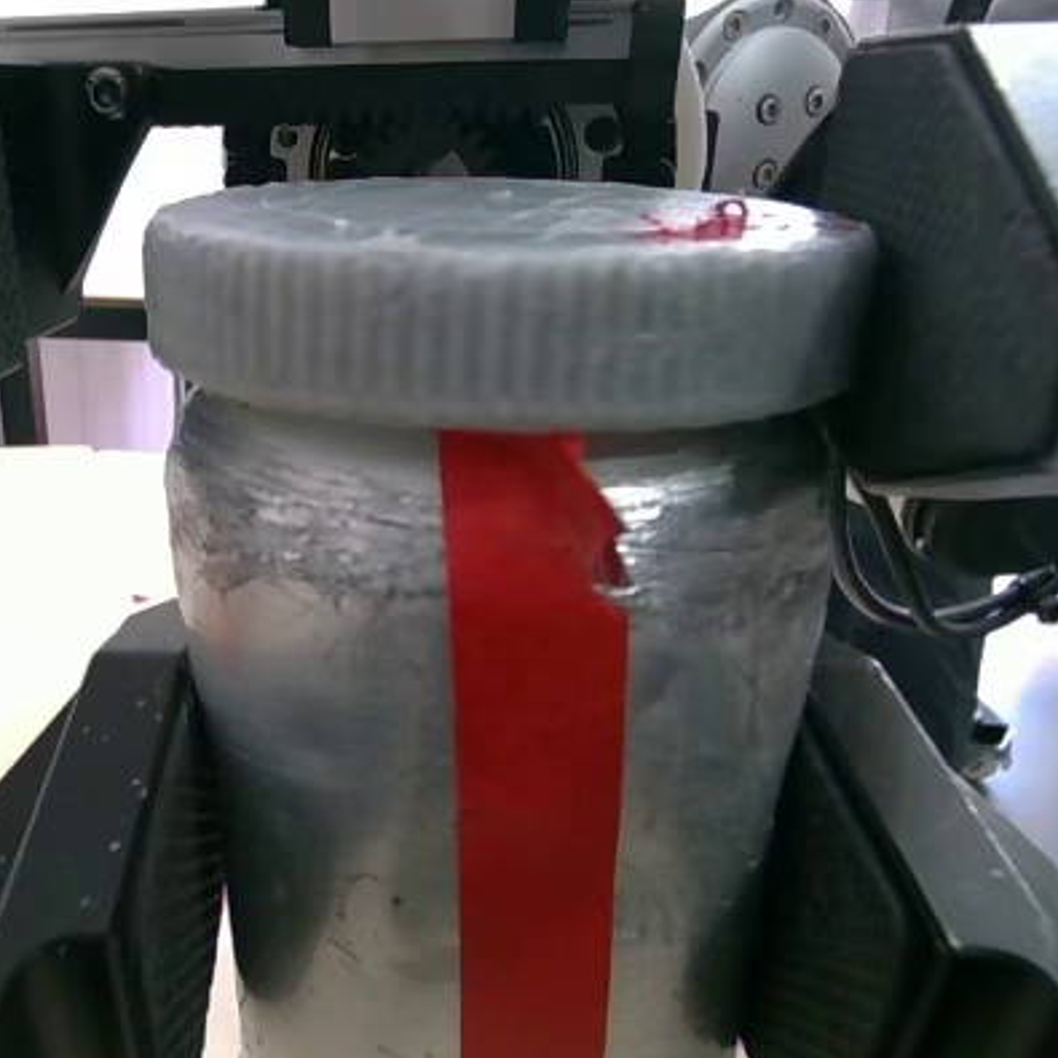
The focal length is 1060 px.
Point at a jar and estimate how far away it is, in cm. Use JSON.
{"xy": [499, 796], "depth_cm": 6.3}
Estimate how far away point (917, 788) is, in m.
0.065
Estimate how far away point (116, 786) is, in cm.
6.8
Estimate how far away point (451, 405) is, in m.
0.056
